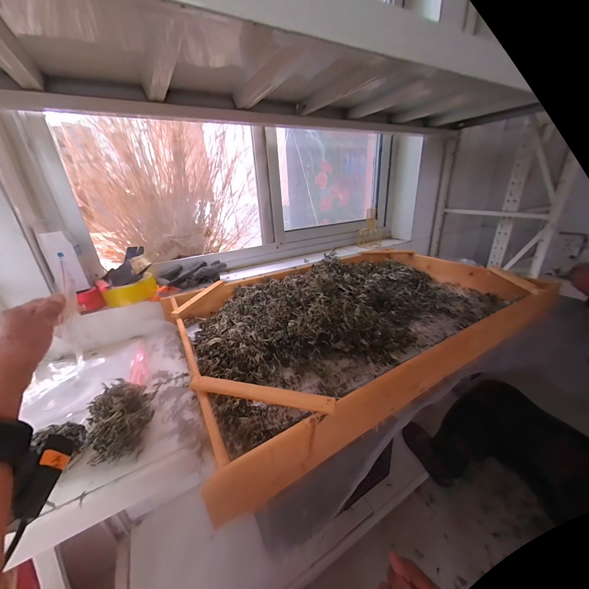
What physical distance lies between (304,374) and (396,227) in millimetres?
1022

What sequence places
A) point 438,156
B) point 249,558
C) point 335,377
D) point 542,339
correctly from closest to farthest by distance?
point 335,377, point 249,558, point 542,339, point 438,156

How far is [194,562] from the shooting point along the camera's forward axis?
69.2 cm

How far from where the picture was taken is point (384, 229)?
121.7 cm

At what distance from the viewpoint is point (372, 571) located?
32.34 inches

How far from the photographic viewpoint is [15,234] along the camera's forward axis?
1.719ft

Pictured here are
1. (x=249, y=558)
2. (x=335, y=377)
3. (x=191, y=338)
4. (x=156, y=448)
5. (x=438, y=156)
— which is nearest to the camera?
(x=156, y=448)

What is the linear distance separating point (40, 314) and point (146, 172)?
0.705 meters

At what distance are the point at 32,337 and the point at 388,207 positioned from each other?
1224mm

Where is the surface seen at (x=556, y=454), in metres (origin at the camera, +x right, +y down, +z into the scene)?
(0.664, 0.405, 0.634)

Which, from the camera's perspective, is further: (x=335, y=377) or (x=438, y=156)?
(x=438, y=156)

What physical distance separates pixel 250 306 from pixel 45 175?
0.538m

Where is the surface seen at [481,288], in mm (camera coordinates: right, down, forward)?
(593, -20, 791)

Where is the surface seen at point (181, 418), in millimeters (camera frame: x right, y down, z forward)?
(-182, 200, 404)

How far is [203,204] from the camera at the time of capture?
916 mm

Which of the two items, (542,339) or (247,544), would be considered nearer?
(247,544)

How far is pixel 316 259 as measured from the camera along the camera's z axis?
2.837 feet

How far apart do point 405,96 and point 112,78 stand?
74.5cm

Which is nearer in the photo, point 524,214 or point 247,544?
point 247,544

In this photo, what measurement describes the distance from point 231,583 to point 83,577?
1.752 feet

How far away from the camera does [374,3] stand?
920mm

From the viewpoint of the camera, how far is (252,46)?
0.662 m

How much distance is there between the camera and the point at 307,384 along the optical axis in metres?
0.453
